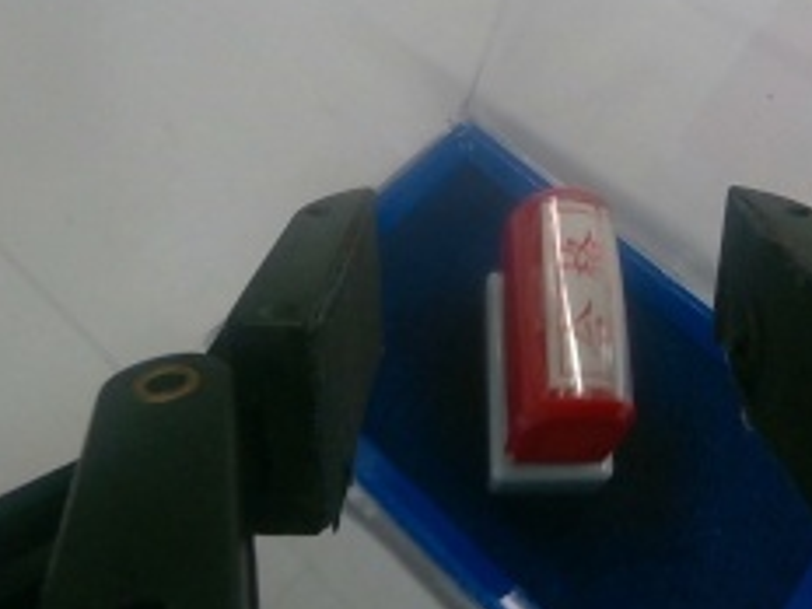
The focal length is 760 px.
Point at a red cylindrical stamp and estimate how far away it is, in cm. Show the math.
Pixel: (568, 362)
Endpoints: (561, 190), (571, 459)
Apparent size = √((571 - 561)² + (459 - 190)²) = 269 px
True size ≈ 5.0 cm
Distance from the camera = focal length × true size / apparent size = 760 × 5.0 / 269 = 14.1 cm
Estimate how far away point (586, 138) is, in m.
0.221
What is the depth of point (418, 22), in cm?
24.0
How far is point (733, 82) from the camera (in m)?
0.233
